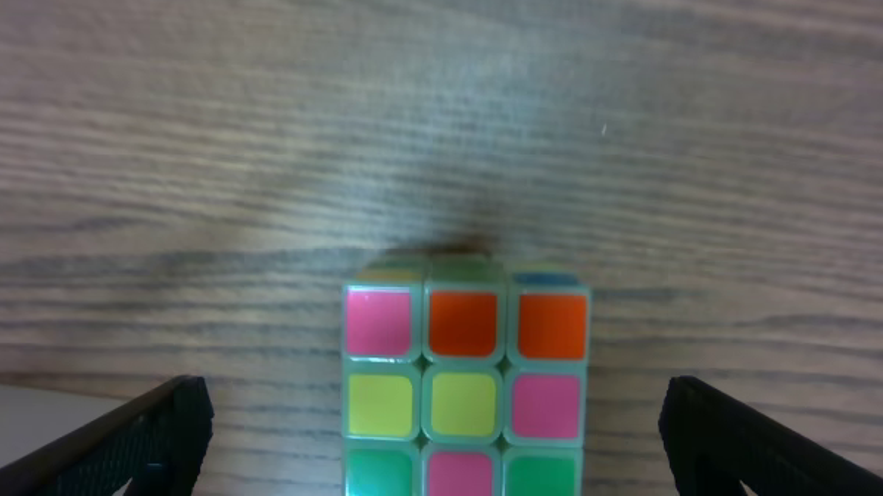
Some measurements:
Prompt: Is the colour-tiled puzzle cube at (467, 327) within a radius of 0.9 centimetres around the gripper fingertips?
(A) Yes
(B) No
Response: (B) No

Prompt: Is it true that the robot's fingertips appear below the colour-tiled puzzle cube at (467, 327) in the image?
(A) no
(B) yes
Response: (B) yes

